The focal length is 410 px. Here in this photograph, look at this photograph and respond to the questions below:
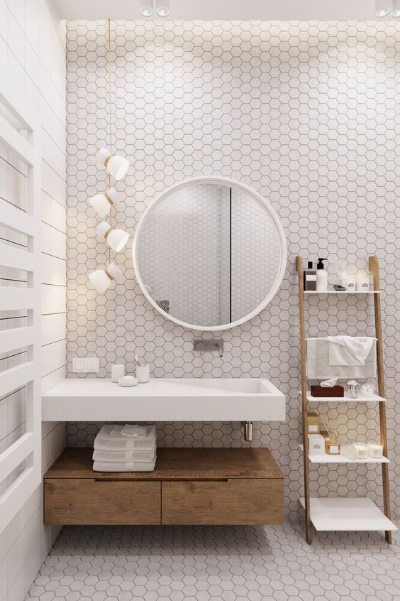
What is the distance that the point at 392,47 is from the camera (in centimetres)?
261

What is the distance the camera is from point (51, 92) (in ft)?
7.38

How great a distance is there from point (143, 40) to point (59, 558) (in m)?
2.99

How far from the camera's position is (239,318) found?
2523 mm

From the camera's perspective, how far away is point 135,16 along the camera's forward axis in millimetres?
2385

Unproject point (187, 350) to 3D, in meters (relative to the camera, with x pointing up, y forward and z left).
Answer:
(-0.31, 2.55, 0.08)

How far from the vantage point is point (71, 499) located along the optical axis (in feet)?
6.88

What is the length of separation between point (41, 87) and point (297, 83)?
4.98 ft

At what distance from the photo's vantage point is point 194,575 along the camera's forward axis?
2.03m

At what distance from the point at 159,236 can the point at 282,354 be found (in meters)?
1.05

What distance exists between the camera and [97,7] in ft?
7.63

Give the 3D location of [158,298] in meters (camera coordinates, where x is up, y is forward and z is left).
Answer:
(0.01, 2.50, 0.25)

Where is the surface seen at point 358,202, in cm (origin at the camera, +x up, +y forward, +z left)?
(61, 260, -99)

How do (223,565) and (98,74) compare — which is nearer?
(223,565)

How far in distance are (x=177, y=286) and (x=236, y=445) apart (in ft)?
3.44

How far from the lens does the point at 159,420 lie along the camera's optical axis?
209 cm

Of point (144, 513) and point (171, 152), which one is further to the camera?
point (171, 152)

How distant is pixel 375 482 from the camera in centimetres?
260

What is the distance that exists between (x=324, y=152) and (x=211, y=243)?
3.01 feet

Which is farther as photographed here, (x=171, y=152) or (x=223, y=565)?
(x=171, y=152)

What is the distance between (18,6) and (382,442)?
9.38ft
